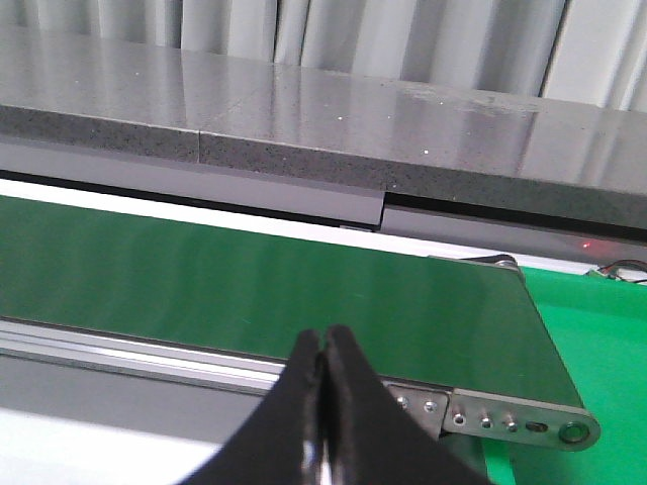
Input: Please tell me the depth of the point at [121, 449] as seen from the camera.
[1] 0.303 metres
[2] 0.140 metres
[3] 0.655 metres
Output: 1
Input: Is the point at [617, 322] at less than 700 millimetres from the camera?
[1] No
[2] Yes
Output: 2
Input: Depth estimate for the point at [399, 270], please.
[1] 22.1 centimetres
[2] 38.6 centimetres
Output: 2
